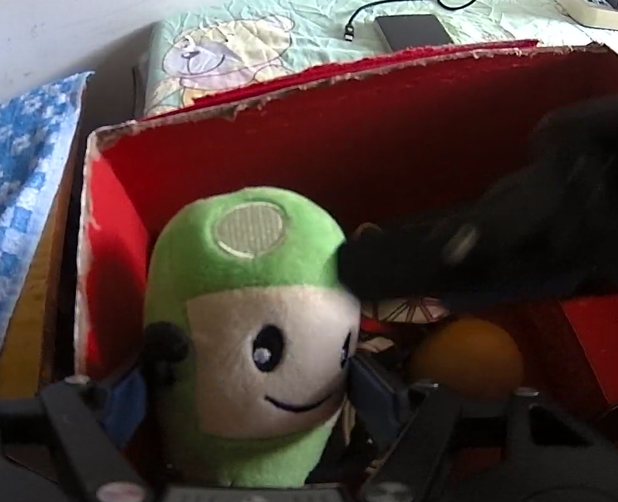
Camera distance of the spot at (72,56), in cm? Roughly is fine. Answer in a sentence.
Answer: The distance between the lens and the spot at (72,56) is 54 cm.
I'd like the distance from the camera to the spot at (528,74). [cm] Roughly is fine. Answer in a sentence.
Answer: From where the picture was taken, the spot at (528,74) is about 22 cm away.
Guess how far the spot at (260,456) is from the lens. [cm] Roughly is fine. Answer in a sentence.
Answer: The spot at (260,456) is at a depth of 12 cm.
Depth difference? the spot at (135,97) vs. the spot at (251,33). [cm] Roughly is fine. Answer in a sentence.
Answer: The depth of the spot at (135,97) minus the depth of the spot at (251,33) comes out to 13 cm.
